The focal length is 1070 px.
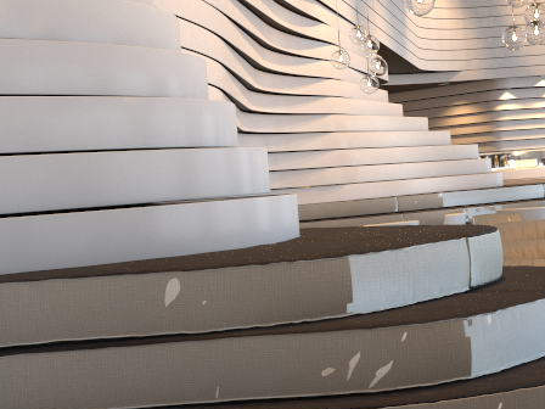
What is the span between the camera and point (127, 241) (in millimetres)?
3258

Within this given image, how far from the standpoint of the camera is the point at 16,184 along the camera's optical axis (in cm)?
323

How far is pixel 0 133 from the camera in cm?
325

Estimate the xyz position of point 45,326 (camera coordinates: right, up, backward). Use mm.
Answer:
(-588, -319, -2836)

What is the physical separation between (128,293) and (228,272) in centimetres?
27

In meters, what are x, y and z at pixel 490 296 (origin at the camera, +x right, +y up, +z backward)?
(0.65, -0.27, -3.16)

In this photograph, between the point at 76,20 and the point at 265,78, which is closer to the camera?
the point at 76,20

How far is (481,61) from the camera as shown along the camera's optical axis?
1854 centimetres

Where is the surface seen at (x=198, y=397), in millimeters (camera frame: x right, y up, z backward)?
(-189, -500, -2791)

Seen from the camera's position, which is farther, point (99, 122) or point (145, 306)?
point (99, 122)

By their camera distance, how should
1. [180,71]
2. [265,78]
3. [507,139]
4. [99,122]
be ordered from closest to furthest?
[99,122]
[180,71]
[265,78]
[507,139]

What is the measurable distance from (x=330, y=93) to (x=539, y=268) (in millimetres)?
7151

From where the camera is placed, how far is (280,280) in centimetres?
285

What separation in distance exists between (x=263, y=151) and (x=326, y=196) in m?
6.97

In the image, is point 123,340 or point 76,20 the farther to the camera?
point 76,20

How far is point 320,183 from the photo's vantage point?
1088 centimetres

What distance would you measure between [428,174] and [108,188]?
8.82 metres

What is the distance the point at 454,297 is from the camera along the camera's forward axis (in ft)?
10.5

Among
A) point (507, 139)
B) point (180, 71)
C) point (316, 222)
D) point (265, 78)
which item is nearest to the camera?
point (180, 71)

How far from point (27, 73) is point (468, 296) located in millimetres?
1516

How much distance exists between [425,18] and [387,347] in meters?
16.0

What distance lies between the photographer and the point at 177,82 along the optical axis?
387 cm

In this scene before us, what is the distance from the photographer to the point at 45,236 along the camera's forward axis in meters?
3.14
